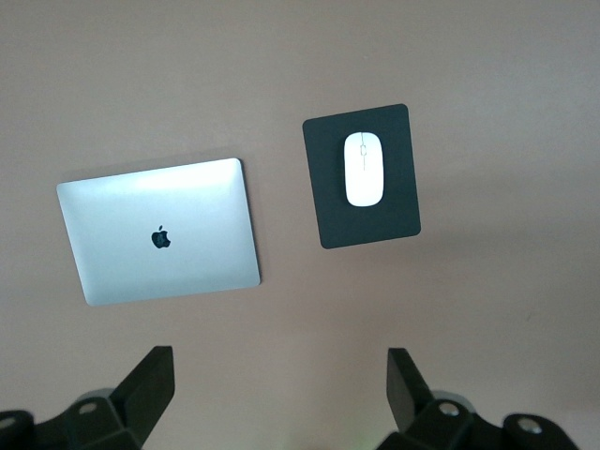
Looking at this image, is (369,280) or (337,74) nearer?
(337,74)

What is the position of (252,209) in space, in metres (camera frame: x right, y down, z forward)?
(-0.081, -0.032, 0.589)

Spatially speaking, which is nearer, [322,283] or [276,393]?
[322,283]

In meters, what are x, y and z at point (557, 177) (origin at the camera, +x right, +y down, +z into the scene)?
(0.404, -0.082, 0.571)

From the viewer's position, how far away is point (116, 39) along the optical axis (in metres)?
0.544

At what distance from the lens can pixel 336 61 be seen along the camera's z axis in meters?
0.544

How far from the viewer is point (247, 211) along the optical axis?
0.579m

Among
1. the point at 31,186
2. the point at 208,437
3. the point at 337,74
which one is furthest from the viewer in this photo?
the point at 208,437

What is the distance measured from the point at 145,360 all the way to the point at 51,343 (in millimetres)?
657

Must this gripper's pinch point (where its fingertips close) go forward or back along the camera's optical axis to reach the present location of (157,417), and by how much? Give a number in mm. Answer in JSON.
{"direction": "back", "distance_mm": 31}

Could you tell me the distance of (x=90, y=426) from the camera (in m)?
0.096

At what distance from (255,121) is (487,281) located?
462 mm

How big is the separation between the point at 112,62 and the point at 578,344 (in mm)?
897

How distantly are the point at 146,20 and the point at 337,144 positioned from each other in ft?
1.120

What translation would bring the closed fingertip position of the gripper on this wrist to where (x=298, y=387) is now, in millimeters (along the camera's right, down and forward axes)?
(3, 222, 486)

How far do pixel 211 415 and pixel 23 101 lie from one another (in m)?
0.613

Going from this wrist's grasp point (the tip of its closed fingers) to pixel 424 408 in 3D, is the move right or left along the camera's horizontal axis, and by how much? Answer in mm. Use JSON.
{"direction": "right", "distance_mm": 48}

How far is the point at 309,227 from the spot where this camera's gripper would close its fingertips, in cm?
43.5

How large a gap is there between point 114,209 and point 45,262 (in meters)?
0.162

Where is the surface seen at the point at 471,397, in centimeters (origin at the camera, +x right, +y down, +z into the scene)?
(30.2, 30.4, 64.8)

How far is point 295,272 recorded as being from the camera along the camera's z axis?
1.996 feet

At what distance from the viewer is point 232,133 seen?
0.567 metres

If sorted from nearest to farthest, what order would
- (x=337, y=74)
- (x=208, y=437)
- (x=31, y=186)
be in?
(x=337, y=74) → (x=31, y=186) → (x=208, y=437)

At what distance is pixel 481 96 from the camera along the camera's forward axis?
55.0cm

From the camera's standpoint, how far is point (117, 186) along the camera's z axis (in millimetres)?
578

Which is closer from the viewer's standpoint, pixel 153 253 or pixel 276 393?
pixel 153 253

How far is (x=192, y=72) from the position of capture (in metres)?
0.551
